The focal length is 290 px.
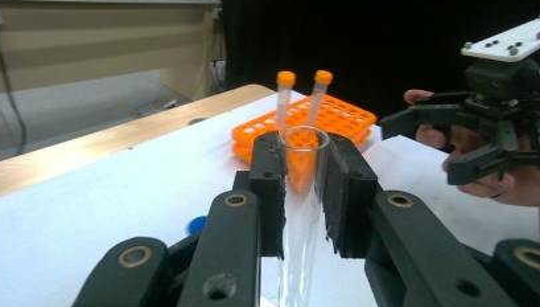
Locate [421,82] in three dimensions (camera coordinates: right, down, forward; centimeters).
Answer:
(52.8, -24.6, 98.9)

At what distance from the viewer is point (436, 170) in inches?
18.35

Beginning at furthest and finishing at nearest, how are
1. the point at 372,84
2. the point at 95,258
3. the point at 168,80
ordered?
the point at 168,80
the point at 372,84
the point at 95,258

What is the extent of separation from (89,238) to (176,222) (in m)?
0.082

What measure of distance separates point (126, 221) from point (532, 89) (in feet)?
1.311

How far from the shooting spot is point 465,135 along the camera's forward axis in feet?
0.980

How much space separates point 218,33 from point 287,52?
598mm

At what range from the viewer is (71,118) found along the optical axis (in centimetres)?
166.0

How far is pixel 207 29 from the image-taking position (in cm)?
175.1

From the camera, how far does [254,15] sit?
139.3cm

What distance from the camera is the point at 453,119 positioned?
28.6cm

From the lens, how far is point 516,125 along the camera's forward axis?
0.815ft

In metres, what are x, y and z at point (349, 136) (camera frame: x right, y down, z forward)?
(0.118, -0.024, 0.425)

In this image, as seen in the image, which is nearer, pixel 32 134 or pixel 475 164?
pixel 475 164

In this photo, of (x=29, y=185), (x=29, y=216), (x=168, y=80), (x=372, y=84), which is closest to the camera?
(x=29, y=216)

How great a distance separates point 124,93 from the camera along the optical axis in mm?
2029

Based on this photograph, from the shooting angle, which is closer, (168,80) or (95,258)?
(95,258)

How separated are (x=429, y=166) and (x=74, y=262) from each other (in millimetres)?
498

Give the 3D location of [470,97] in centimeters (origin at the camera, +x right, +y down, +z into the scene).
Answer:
(20.1, -5.6, 28.4)

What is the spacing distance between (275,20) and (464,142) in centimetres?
125.5

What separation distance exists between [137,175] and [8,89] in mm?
1268

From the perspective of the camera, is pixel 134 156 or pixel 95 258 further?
pixel 134 156

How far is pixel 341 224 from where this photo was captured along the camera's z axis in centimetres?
8.3
